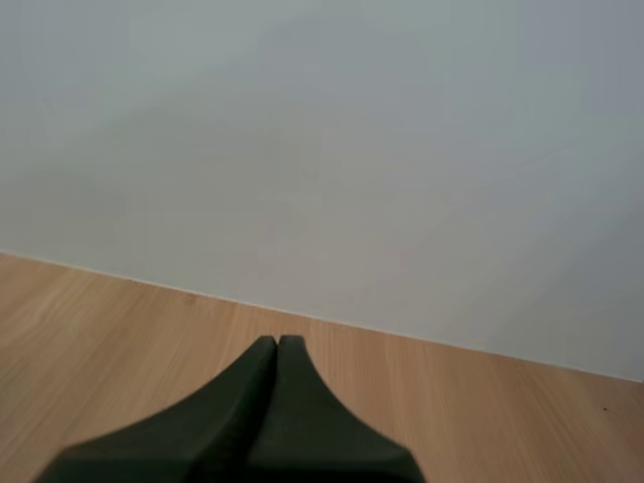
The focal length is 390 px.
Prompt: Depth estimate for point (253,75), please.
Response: About 0.312 m

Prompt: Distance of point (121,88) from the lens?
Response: About 0.322 m

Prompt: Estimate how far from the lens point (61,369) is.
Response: About 0.306 m

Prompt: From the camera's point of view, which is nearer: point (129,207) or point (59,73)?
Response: Point (59,73)

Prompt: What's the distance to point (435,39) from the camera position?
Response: About 0.294 m

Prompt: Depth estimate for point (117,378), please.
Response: About 0.310 m

